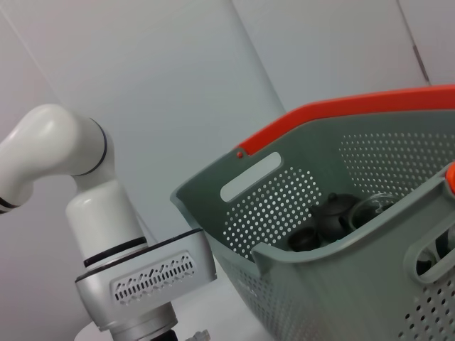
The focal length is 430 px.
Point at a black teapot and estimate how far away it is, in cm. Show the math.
Pixel: (330, 214)
Edge pixels: (317, 228), (360, 200)
Apparent span = √((360 − 317)² + (228 − 200)²) = 51 px
Real span ≈ 7.1 cm
Depth = focal length × real span ÷ apparent span = 430 × 7.1 ÷ 51 = 59.9 cm
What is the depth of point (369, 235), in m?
0.273
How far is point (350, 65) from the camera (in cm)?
61.9
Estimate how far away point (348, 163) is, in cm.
59.6
